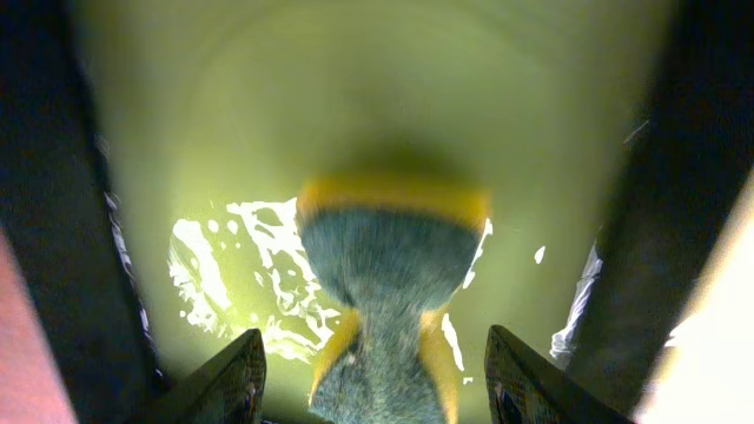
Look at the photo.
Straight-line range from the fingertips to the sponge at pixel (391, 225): 31 mm.
